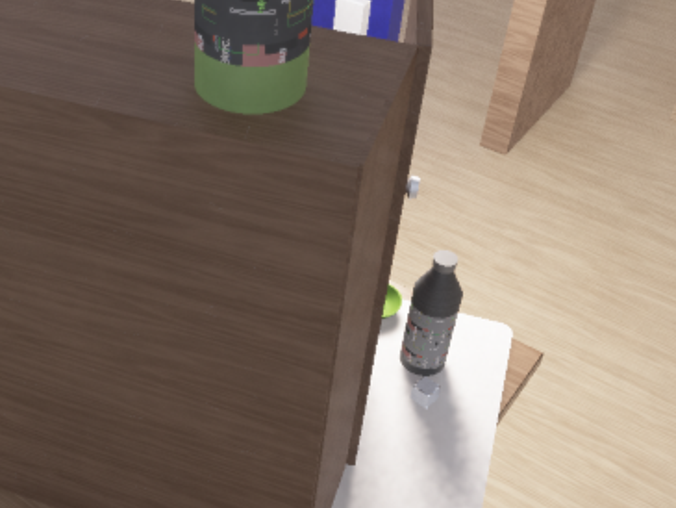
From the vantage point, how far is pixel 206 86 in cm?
73.5

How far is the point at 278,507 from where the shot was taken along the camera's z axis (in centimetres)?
98.2

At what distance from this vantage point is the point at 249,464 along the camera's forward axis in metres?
0.951

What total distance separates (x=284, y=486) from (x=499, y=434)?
1.216m

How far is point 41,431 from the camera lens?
3.353 ft

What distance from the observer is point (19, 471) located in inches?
42.88

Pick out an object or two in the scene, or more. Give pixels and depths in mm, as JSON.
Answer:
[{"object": "bottle", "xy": [432, 317], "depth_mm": 1271}]

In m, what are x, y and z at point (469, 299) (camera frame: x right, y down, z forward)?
(0.311, 0.110, 2.410)

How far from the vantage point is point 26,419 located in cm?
101.7

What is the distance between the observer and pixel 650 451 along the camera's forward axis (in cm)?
211.2

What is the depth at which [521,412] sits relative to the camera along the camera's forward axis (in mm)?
2154

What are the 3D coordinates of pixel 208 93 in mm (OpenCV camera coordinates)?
(-99, -122, 737)
